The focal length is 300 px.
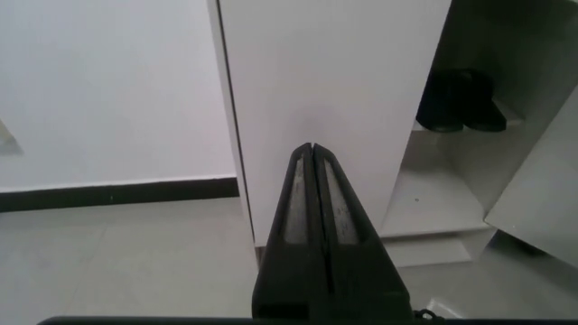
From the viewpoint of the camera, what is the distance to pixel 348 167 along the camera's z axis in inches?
18.17

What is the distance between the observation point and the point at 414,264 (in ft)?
2.298

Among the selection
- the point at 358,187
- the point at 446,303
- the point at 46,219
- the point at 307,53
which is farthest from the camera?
the point at 46,219

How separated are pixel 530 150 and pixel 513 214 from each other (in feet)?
0.440

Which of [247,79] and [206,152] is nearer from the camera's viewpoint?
[247,79]

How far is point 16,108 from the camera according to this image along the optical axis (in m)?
0.651

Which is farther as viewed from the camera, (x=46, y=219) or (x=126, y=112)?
(x=46, y=219)

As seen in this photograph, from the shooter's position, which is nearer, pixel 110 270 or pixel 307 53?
pixel 307 53

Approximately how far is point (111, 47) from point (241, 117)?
1.308 feet

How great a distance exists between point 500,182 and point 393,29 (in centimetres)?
43.7

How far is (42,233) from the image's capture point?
2.561 ft

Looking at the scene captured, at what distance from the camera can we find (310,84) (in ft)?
1.188

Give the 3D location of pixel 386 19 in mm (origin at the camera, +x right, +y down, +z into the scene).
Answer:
(107, -162, 323)

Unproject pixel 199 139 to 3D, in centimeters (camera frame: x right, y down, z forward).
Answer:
(-22.1, -6.8, 73.4)

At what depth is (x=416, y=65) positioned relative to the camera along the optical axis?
0.362m

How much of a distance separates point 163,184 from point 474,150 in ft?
2.544

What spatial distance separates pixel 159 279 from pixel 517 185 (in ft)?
2.496

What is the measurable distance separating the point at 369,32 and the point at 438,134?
22.31 inches

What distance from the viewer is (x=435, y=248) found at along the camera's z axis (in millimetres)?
721

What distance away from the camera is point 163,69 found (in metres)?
0.619

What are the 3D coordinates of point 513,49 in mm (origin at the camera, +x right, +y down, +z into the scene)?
(414, -217, 543)

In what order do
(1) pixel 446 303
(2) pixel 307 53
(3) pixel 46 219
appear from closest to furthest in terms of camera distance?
(2) pixel 307 53, (1) pixel 446 303, (3) pixel 46 219

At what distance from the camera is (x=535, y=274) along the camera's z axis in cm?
70.0
